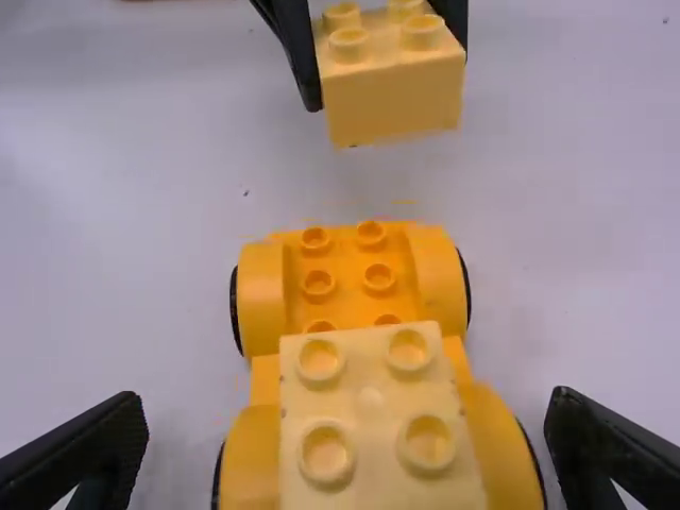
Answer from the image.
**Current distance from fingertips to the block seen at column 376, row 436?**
about 0.026 meters

